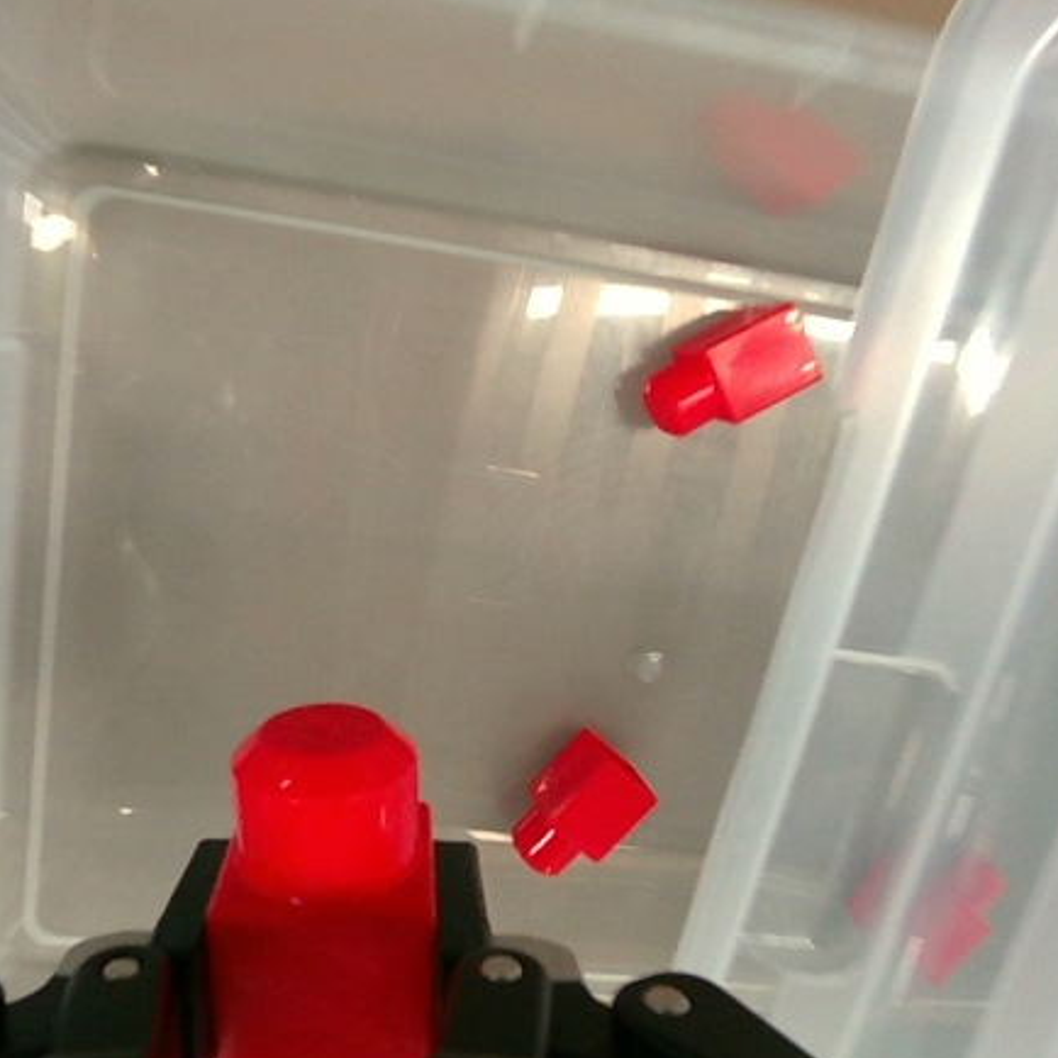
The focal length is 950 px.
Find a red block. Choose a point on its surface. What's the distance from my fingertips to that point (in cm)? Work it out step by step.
Where the fingertips would meet: pixel (333, 933), depth ~ 16.4 cm
Red block: pixel (323, 905), depth ~ 12.5 cm
Ahead = object depth - fingertip depth = 12.5 - 16.4 = -3.9 cm
Right of the fingertips ~ 0.1 cm
Down from the fingertips ~ -1.9 cm
Distance = sqrt(ahead**2 + right**2 + down**2) = sqrt((-3.9)**2 + 0.1**2 + (-1.9)**2) = 4.3 cm
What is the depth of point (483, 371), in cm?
35.7
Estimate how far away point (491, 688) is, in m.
0.390
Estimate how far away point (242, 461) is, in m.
0.357
